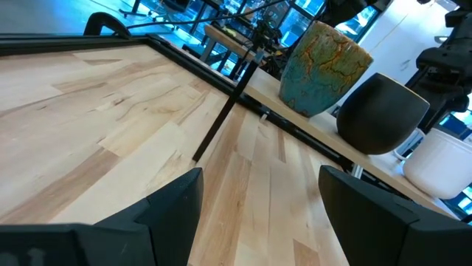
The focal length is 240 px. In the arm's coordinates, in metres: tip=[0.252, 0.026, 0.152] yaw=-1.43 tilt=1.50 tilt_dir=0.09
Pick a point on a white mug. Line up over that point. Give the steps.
White mug: pixel (438, 165)
Spot straight below the gripper: below the image
Gap right in the image ≈ 0.324 m
Gap up in the image ≈ 0.220 m
Image right, in the arm's axes = (cos(yaw), sin(yaw)) = (cos(-1.43), sin(-1.43)) = (0.140, -0.990)
Image up, in the arm's axes = (-sin(yaw), cos(yaw)) = (0.990, 0.140)
Move = gap right × image right + gap up × image up = 0.324 × (0.140, -0.990) + 0.220 × (0.990, 0.140) = (0.263, -0.290) m
New position = tip + move = (0.252, 0.026) + (0.263, -0.290) = (0.515, -0.264) m
Length of the move = √(0.263² + (-0.290)²) = 0.391 m
Lined up before the move (within 0.02 m)? 0.391 ≥ 0.02, so no
